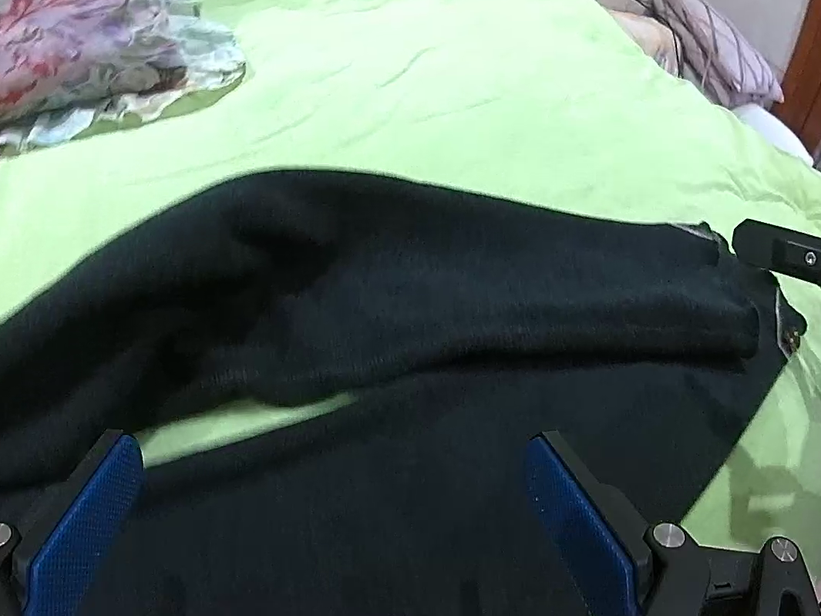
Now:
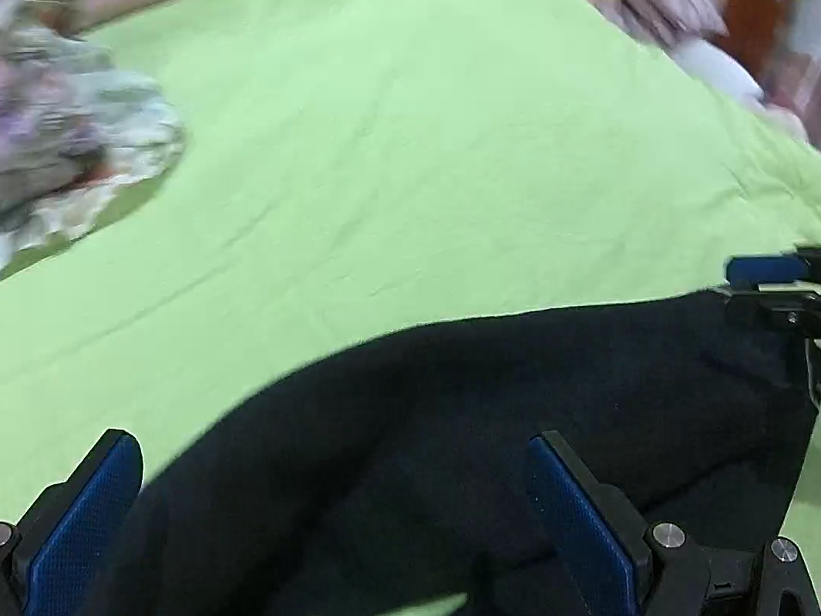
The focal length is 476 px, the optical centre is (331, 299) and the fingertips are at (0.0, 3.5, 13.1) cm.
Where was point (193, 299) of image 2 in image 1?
[225, 167]
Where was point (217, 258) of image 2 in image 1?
[249, 147]
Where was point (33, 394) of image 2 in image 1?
[83, 208]
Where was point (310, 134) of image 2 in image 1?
[345, 81]
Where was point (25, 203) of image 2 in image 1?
[112, 95]
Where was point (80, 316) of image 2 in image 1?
[135, 167]
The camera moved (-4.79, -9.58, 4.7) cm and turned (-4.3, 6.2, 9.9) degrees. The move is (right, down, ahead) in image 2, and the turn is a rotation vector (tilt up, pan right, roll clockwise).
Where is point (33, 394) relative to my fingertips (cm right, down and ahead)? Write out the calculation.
In image 1: (83, 208)
Lens distortion: too large to triangulate
Estimated depth ≈ 20.5 cm
Right of the camera ≈ -15.2 cm
Down from the camera ≈ 4.9 cm
Offset = (right, down, depth) − fingertips = (-15.2, 4.9, 20.5) − (0.0, 3.5, 13.1) = (-15.2, 1.4, 7.4) cm
Is that point where the fingertips would close? no
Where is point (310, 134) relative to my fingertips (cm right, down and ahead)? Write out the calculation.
In image 1: (345, 81)
Lens distortion: too large to triangulate
Estimated depth ≈ 30.7 cm
Right of the camera ≈ -1.4 cm
Down from the camera ≈ -11.1 cm
Offset = (right, down, depth) − fingertips = (-1.4, -11.1, 30.7) − (0.0, 3.5, 13.1) = (-1.4, -14.6, 17.6) cm
Is that point where the fingertips would close? no
